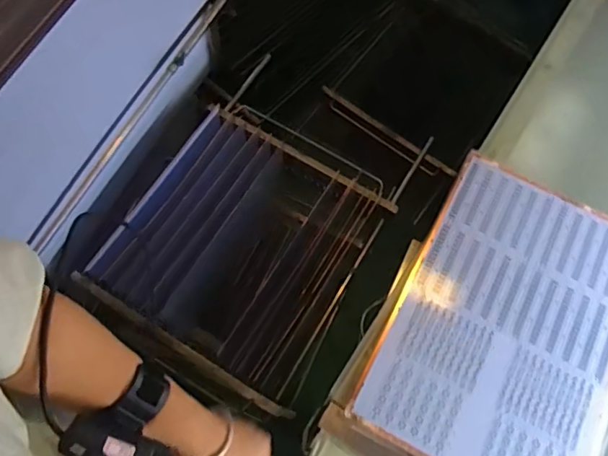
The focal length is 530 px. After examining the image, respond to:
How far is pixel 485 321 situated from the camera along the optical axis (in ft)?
2.120

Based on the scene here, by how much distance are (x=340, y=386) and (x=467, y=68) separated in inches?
41.53

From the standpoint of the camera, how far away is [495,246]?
679 mm

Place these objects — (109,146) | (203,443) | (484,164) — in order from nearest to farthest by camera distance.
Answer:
(203,443) → (484,164) → (109,146)

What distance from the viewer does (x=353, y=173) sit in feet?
3.150

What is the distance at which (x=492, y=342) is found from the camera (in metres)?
0.639

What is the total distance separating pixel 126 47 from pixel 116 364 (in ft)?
1.855

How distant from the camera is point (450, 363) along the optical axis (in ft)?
2.061

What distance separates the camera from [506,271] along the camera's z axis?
66.7cm

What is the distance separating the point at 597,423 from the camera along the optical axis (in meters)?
0.618

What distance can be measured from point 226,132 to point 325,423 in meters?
0.584

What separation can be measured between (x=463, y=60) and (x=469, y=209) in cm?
83.5

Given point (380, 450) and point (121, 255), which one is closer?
point (380, 450)

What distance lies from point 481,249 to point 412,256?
8.6cm

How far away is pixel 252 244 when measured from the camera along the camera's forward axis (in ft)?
3.679

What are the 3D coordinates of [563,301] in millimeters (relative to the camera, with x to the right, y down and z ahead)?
(323, 91, 659)

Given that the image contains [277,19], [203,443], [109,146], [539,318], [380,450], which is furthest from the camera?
[277,19]

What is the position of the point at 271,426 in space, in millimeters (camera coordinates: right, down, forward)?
(-68, 418, 1113)

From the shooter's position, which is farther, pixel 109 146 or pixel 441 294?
pixel 109 146

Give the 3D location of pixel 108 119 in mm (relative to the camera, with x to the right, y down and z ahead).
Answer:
(-320, -178, 863)

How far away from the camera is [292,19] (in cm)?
126.0

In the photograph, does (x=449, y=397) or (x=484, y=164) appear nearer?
(x=449, y=397)

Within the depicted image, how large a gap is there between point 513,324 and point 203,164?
58.6cm
